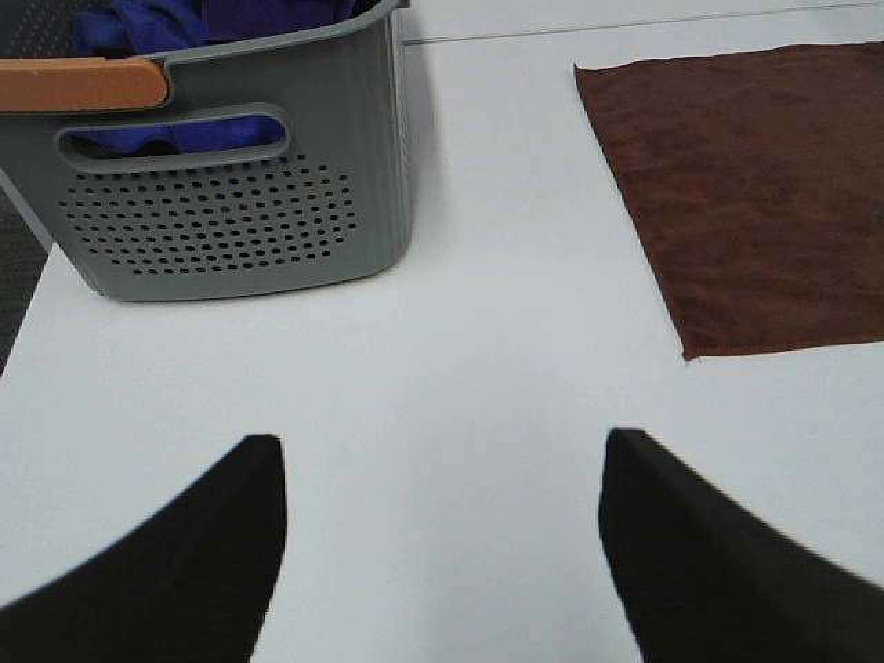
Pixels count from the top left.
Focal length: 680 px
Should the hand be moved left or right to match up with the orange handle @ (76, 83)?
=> Left
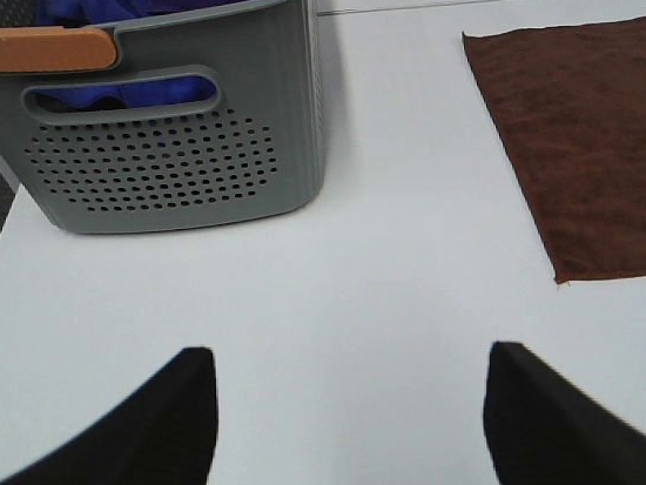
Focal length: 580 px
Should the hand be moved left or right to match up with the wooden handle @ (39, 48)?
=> Left
